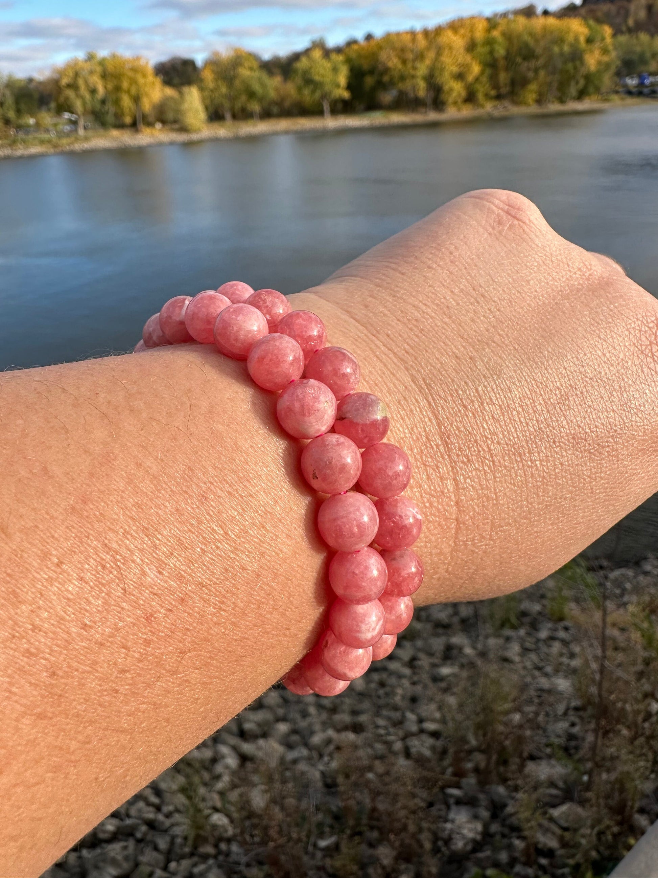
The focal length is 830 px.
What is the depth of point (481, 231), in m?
0.17
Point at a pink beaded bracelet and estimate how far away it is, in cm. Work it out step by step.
Pixel: (321, 467)
Opposite edges: (247, 285), (391, 650)
Size in the image = √((391 - 247)² + (650 - 285)²) = 392 px
Physical size ≈ 5.9 cm
Depth = focal length · physical size / size in the image = 830 · 5.9 / 392 = 12.5 cm
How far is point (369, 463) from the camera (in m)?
0.12
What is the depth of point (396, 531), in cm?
12.6
